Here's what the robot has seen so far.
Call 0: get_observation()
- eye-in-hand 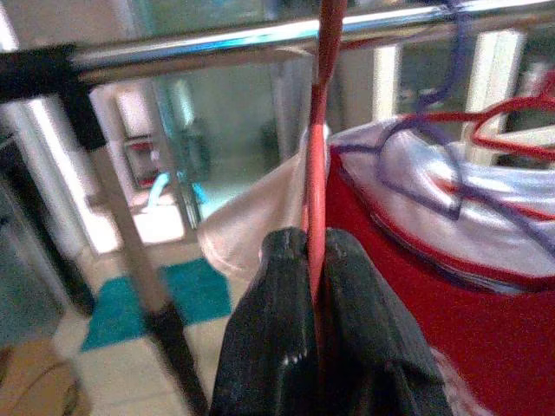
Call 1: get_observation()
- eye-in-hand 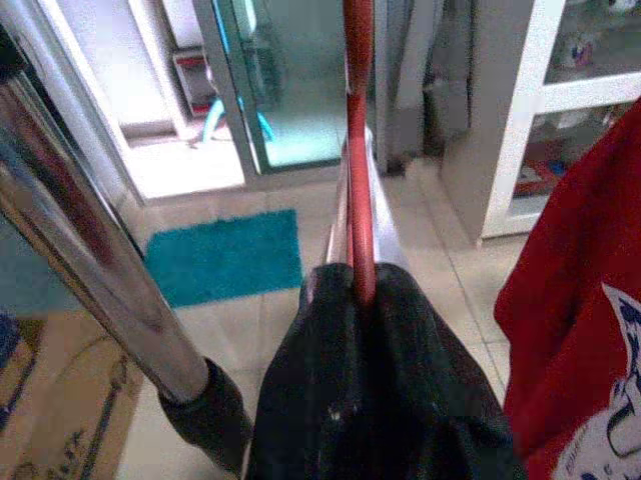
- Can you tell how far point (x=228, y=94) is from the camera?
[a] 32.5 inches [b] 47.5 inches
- b
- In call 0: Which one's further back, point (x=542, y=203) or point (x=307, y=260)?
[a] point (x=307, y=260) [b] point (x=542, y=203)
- b
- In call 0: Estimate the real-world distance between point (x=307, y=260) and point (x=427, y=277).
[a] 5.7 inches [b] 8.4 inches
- b
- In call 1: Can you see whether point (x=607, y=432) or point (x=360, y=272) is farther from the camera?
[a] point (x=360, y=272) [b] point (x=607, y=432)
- b
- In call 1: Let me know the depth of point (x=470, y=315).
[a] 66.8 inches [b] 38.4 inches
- b
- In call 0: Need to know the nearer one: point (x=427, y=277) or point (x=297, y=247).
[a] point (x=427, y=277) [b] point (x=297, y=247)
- b
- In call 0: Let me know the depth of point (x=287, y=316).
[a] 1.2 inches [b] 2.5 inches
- b
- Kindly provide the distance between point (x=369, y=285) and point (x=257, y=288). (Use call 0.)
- 0.9 inches
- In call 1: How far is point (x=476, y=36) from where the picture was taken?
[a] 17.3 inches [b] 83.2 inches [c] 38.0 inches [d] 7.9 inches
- c
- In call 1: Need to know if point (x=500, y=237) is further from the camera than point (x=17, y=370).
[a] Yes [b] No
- a
